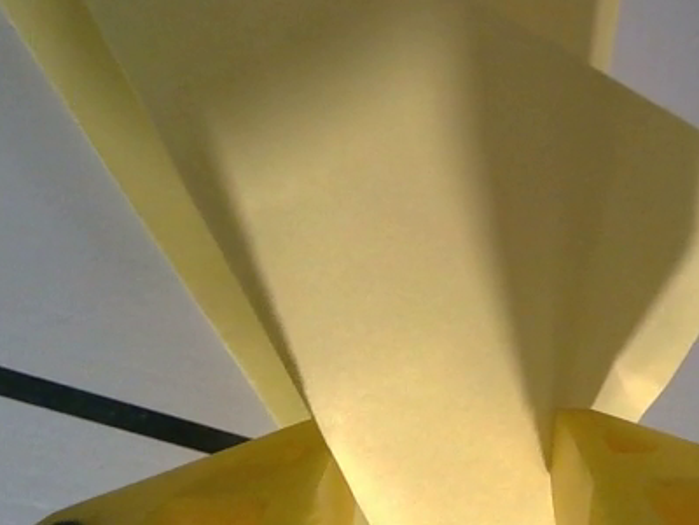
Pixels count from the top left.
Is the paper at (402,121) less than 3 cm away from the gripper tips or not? no
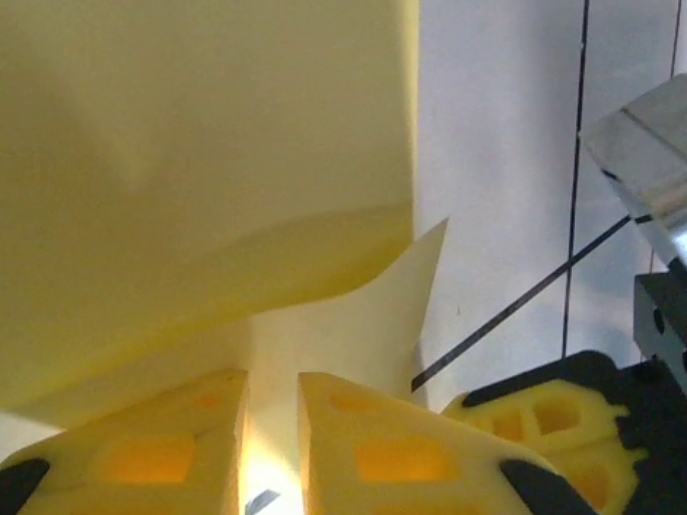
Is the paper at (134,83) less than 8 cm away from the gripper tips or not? yes
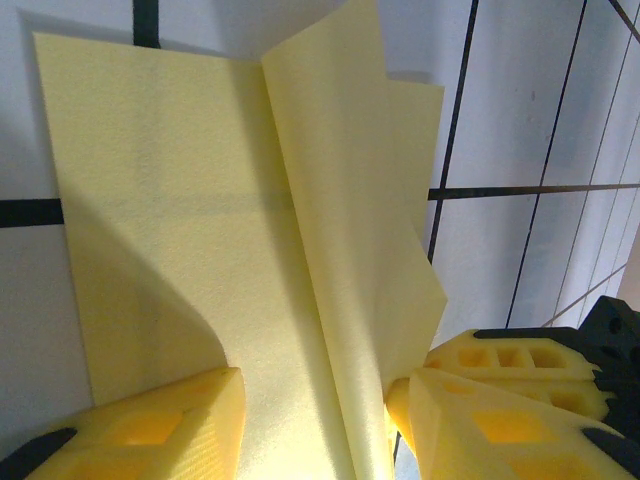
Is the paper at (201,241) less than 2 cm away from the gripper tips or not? no
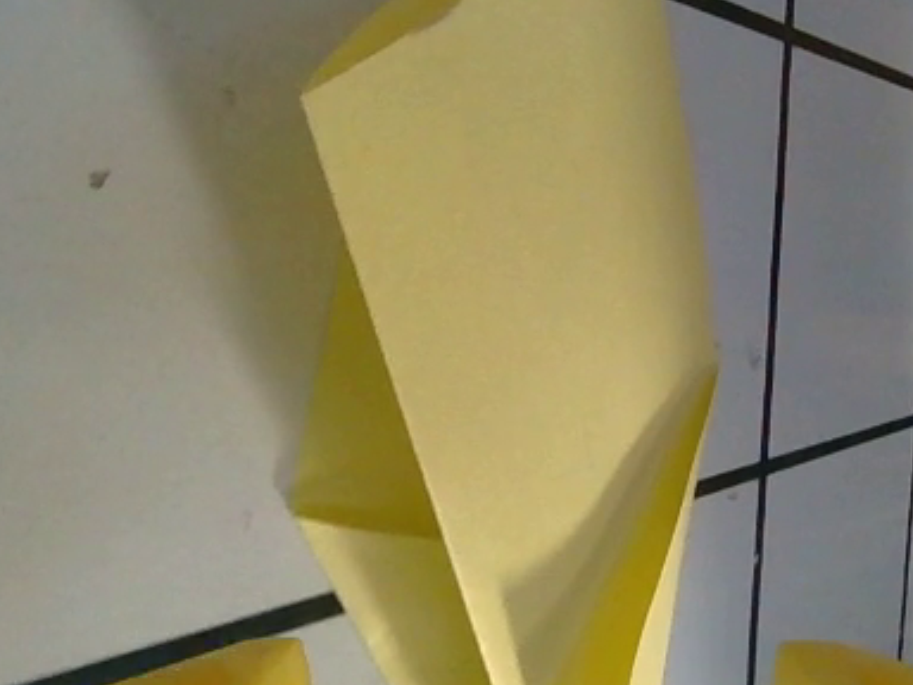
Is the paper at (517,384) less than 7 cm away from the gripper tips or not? yes
